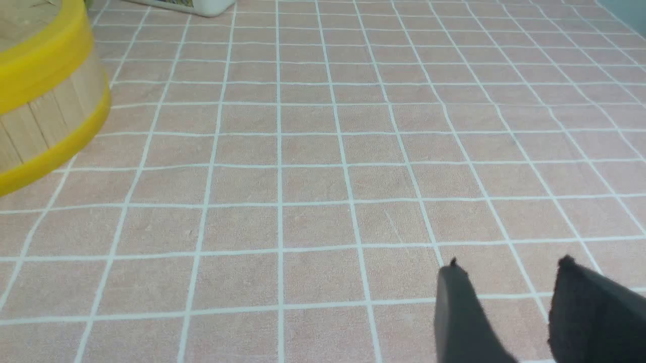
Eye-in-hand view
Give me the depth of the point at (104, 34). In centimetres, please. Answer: 48.2 cm
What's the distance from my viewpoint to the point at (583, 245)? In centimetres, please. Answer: 29.6 cm
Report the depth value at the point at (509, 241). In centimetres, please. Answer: 29.6 cm
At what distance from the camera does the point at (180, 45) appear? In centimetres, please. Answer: 47.2 cm
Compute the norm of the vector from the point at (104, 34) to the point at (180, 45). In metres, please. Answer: 0.085 m
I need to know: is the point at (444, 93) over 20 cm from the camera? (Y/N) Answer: Y
